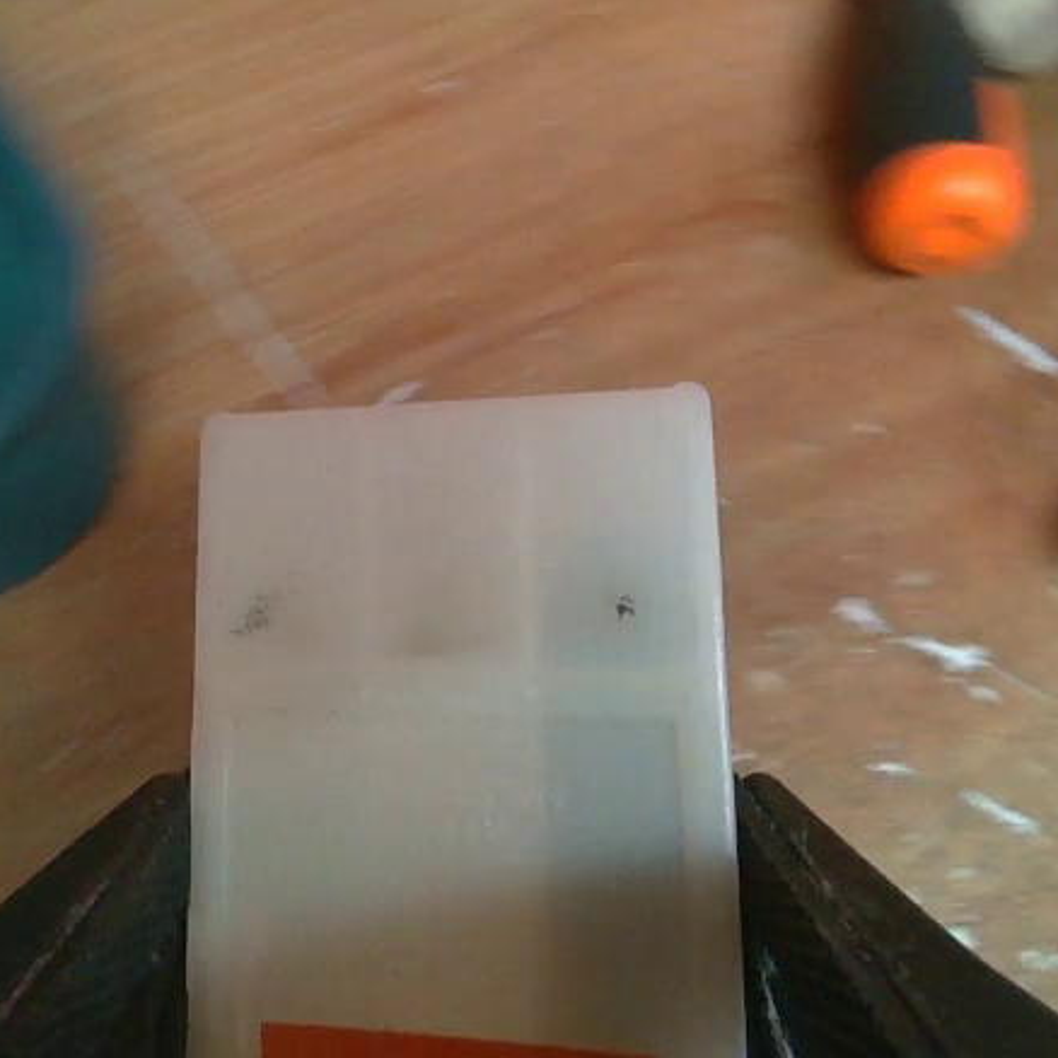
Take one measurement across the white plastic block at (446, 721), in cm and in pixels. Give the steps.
Real size ≈ 4.8 cm
Edges: (194, 721), (728, 721)
Apparent size = 728 - 194 = 534 px
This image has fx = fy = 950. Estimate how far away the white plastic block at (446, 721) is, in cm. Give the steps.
Depth = focal length × real size / apparent size = 950 × 4.8 / 534 = 8.5 cm
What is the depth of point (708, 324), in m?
0.243
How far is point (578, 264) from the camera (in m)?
0.253
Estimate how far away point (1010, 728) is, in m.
0.195
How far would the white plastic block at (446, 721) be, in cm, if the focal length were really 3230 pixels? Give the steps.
Depth = focal length × real size / apparent size = 3230 × 4.8 / 534 = 29.0 cm
